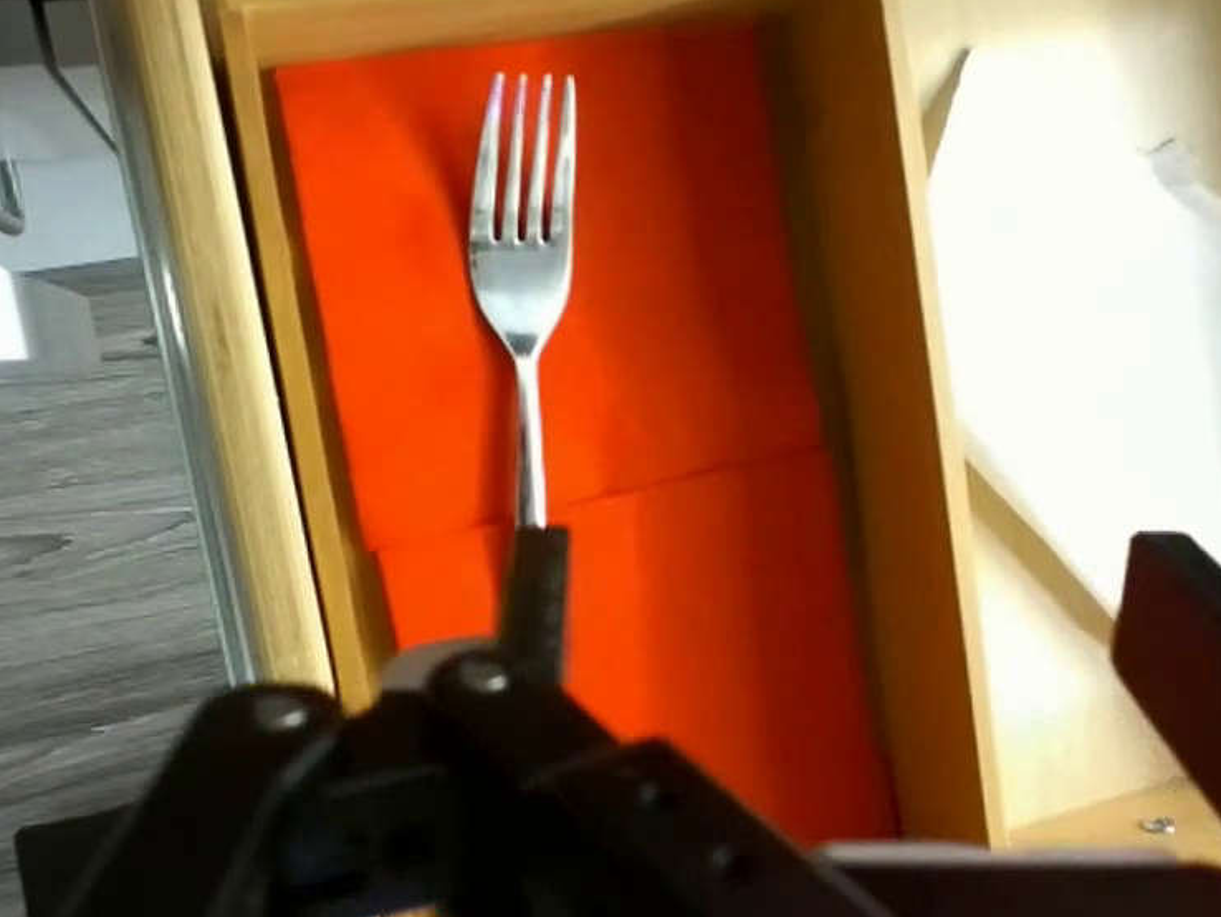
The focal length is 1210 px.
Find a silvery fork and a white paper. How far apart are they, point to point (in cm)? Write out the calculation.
Silvery fork: pixel (521, 245), depth ≈ 31.5 cm
White paper: pixel (1190, 403), depth ≈ 38.2 cm
Gap across the image ≈ 20.8 cm
Depth gap = 38.2 − 31.5 = 6.7 cm
Distance = √(gap across the image² + depth gap²) = √(20.8² + 6.7²) = 21.9 cm
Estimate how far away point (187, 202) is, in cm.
23.9
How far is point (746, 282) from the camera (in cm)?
33.5
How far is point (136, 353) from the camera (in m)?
0.987
